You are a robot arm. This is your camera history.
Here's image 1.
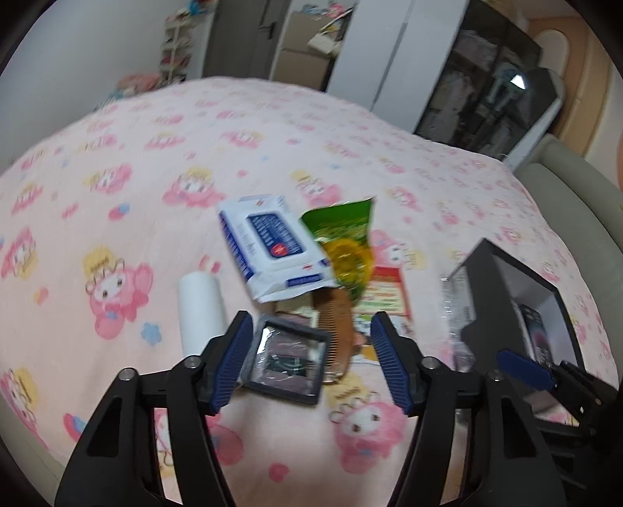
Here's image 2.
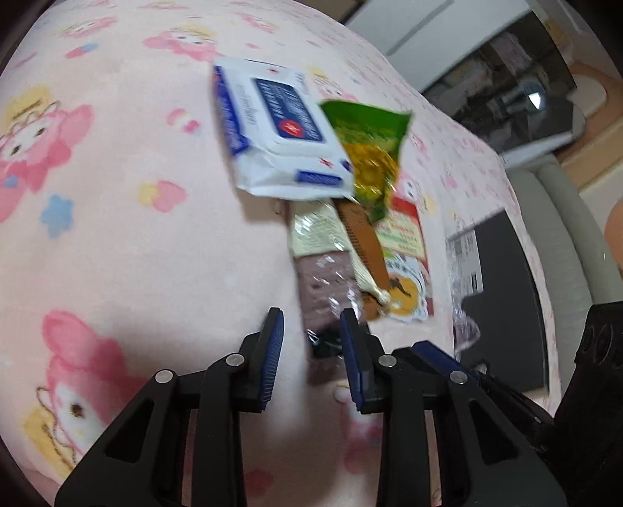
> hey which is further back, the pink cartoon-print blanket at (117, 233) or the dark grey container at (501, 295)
The dark grey container.
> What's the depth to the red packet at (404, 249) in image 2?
21.5cm.
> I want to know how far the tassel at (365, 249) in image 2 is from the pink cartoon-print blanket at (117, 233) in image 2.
16.6cm.
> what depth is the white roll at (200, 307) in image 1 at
19.4cm.
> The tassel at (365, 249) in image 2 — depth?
18.4cm.
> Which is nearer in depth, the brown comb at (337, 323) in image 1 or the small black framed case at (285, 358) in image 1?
The small black framed case.
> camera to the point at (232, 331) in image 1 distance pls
9.3cm.
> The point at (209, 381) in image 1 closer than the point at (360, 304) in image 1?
Yes.
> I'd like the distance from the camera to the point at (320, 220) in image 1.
32.0cm.
